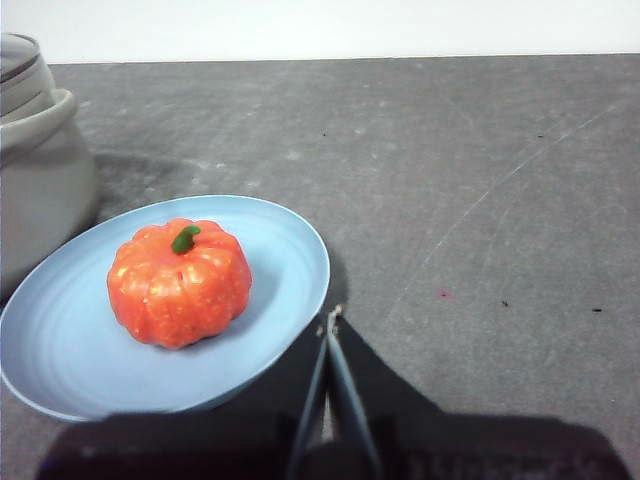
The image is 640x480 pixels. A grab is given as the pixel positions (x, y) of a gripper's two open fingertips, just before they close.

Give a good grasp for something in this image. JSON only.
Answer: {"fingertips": [[102, 310], [254, 256]]}

